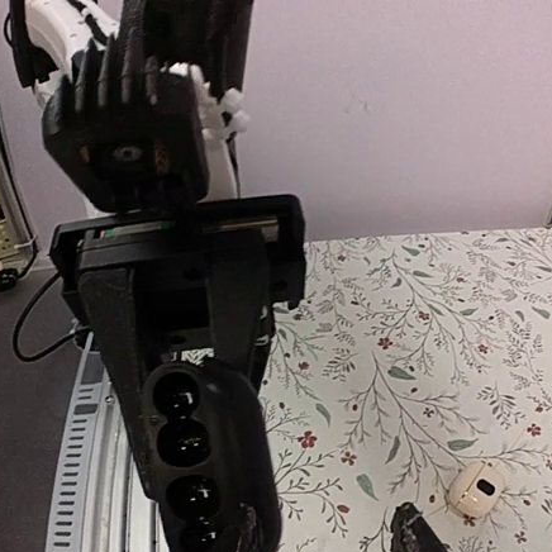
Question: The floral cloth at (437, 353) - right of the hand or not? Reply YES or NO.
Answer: YES

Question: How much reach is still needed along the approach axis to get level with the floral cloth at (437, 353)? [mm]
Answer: Approximately 371 mm.

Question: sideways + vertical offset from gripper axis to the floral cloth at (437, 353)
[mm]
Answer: 143 mm right and 187 mm down.

